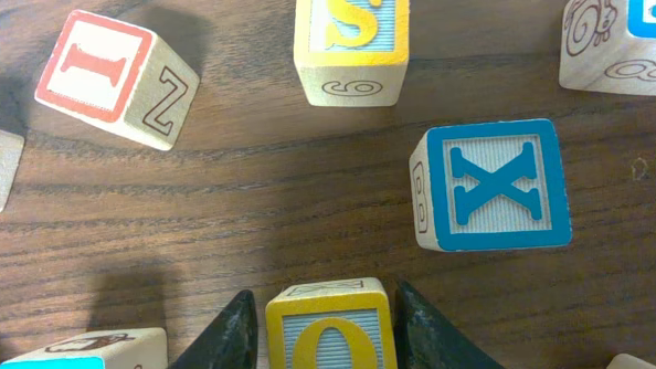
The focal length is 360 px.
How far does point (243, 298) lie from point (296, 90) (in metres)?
0.074

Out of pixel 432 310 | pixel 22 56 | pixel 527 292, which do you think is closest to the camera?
pixel 432 310

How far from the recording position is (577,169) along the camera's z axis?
114 millimetres

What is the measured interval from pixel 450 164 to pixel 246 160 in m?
0.068

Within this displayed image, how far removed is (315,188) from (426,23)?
0.228 ft

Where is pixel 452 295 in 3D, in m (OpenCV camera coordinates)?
(0.038, 0.034, 0.111)

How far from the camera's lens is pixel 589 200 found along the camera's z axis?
112 mm

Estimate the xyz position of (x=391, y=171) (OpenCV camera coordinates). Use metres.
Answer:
(0.021, -0.004, 0.119)

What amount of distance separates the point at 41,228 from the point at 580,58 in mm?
187

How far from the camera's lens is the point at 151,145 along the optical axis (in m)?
0.123

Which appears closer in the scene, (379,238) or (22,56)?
(379,238)

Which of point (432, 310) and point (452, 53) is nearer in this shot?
point (432, 310)

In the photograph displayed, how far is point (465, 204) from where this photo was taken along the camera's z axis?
0.085m

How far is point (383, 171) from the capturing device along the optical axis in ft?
0.390

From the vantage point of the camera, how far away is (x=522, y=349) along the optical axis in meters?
0.107

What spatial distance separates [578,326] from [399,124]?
81mm

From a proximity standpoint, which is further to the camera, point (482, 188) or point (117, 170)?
point (117, 170)

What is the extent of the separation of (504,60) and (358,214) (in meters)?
0.071

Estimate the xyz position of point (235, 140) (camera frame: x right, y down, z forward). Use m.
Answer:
(-0.032, -0.015, 0.125)

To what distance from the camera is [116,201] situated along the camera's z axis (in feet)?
0.411

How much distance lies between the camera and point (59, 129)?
0.433 feet

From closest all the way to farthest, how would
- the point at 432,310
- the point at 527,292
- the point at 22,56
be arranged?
the point at 432,310 → the point at 527,292 → the point at 22,56

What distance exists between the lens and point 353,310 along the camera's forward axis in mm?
83
